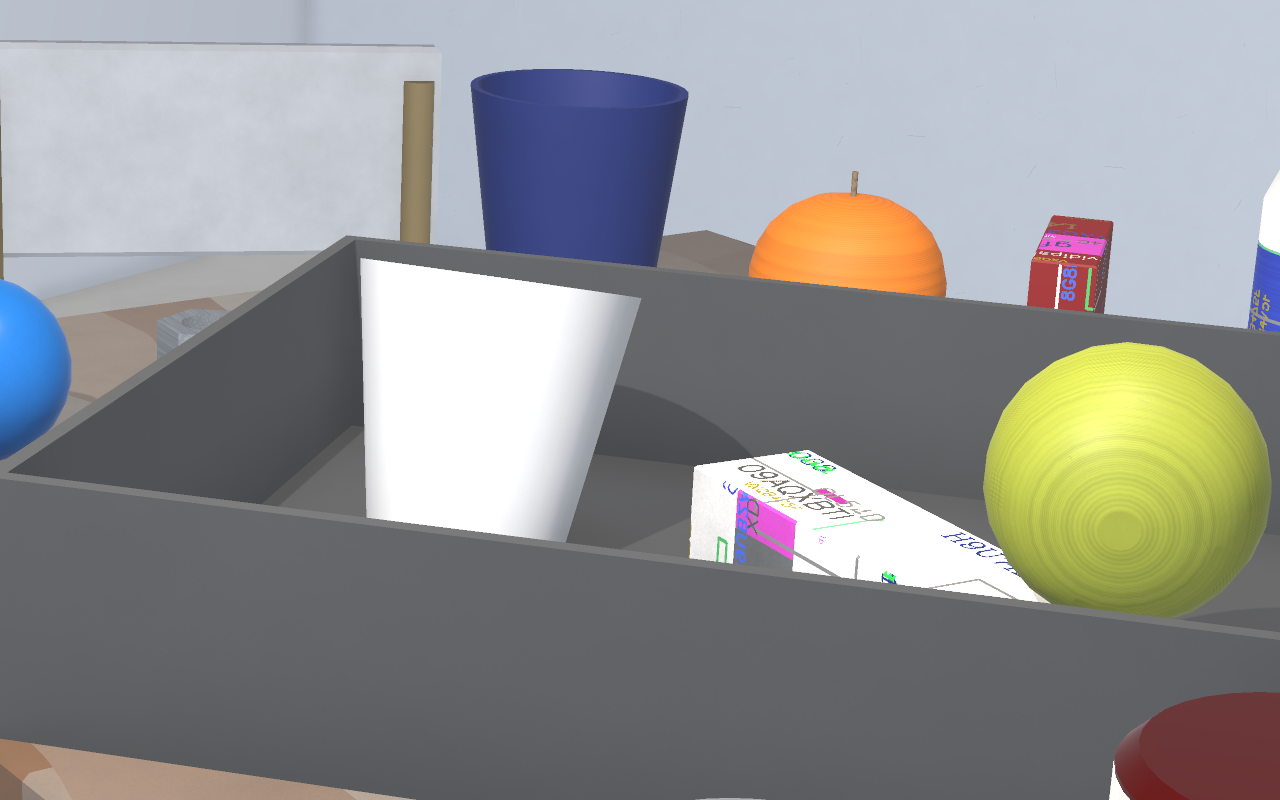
From the lens, the point at (692, 395) is about 0.958 m away.
From the lens, the cup @ (577, 162) is about 1.068 m away.
The distance between the lens and the point at (207, 423) is 0.841 m.
